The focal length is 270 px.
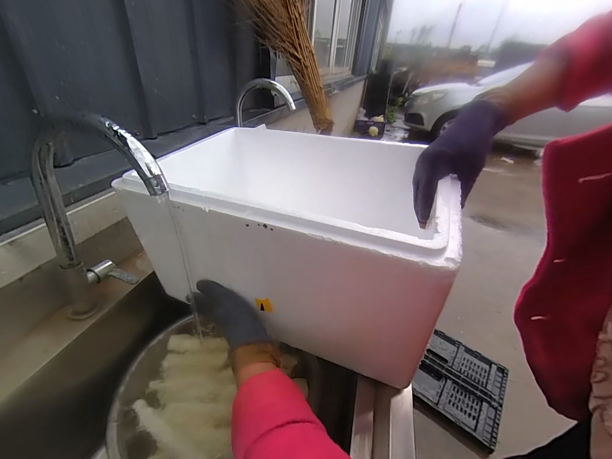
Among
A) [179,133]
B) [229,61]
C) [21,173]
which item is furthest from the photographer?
[229,61]

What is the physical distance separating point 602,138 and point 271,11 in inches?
35.81

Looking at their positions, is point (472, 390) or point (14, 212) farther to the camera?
point (472, 390)

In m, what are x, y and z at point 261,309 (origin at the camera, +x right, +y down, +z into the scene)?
(-0.063, 0.115, 0.388)

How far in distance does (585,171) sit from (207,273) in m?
0.408

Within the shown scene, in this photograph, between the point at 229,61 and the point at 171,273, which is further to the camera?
the point at 229,61

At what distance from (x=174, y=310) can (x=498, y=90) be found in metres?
0.714

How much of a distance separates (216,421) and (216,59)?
1054mm

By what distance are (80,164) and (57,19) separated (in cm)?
22.5

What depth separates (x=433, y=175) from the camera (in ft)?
1.140

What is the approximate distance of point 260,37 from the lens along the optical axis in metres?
0.891

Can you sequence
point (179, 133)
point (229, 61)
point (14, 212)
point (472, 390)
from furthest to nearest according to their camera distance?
point (472, 390) > point (229, 61) > point (179, 133) > point (14, 212)

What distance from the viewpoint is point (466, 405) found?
1035 millimetres

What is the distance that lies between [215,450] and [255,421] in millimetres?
262

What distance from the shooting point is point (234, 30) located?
2.747 ft

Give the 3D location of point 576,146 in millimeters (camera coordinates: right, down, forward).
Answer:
(187, -57, 187)

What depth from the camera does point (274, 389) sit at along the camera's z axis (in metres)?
0.268

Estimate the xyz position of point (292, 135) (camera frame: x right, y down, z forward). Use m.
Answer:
(-0.025, -0.176, 0.509)

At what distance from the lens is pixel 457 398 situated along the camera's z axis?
1.059 metres

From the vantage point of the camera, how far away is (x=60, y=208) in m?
0.356

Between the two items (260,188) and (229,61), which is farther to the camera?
(229,61)

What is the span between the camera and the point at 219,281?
395mm

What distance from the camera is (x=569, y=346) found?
330 millimetres
